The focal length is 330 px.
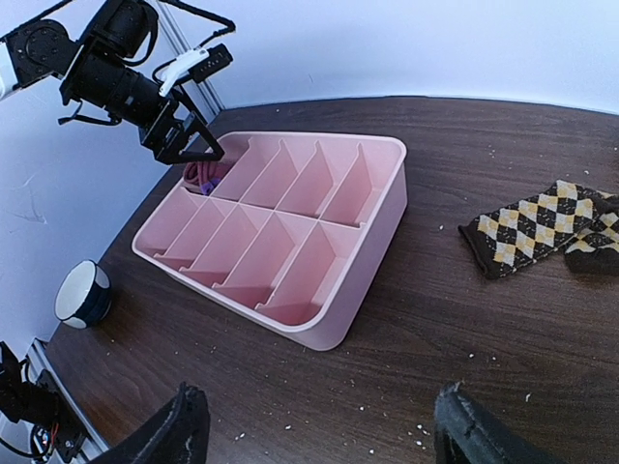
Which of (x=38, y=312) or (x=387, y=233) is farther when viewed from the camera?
(x=38, y=312)

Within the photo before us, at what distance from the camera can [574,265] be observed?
264 mm

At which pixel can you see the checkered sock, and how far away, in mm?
(536, 227), 304 mm

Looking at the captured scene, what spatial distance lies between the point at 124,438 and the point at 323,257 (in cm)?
34.1

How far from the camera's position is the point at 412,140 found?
1.531 ft

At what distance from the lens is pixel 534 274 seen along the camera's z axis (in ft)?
0.917

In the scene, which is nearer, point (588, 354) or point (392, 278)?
point (588, 354)

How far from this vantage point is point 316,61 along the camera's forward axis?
23.53 inches

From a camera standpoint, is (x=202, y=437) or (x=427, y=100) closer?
(x=202, y=437)

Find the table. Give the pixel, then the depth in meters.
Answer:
[502,357], 0.246 meters

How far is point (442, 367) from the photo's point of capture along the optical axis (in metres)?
0.261

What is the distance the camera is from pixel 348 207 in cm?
37.1

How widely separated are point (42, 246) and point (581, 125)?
98.2 cm

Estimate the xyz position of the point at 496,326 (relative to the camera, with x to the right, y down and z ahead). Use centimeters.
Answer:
(17.0, 9.0, 26.5)

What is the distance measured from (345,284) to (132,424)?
1.067ft

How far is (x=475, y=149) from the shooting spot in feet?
1.353

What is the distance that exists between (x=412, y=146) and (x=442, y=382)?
0.330 metres

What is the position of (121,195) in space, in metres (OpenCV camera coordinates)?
(-0.432, -0.076, 0.647)

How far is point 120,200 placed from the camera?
646mm
